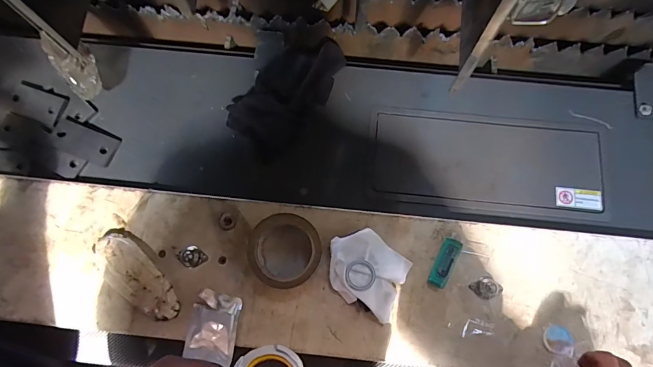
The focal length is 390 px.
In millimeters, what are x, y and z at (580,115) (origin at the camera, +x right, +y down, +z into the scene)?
(427, -115, 653)

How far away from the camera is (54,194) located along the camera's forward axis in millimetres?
601

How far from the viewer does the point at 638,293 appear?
1.838ft

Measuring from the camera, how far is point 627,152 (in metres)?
0.640

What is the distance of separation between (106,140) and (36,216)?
151mm

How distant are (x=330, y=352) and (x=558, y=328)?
0.322m

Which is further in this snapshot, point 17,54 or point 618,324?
point 17,54

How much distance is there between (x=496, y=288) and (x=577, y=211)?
196 millimetres

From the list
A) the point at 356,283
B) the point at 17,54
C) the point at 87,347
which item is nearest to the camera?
the point at 356,283

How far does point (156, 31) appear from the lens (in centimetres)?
75.3

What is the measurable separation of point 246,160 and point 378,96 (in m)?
0.251

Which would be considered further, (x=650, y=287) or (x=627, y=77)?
(x=627, y=77)

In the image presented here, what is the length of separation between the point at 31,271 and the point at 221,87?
1.313ft

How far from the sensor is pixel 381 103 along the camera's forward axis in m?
0.667

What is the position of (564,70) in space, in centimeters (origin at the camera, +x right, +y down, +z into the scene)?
(44.0, -20.8, 71.7)

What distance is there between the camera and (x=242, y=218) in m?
0.583

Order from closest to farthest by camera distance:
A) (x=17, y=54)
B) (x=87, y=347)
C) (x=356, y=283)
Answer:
(x=356, y=283) → (x=87, y=347) → (x=17, y=54)

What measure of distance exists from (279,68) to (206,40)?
231 mm

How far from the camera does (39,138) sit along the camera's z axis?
0.636 metres

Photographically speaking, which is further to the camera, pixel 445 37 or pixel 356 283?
pixel 445 37

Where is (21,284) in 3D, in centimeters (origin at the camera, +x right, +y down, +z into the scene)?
(-44.8, 14.8, 57.0)

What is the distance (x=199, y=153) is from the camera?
0.628 m

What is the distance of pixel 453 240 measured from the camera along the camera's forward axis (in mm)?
566
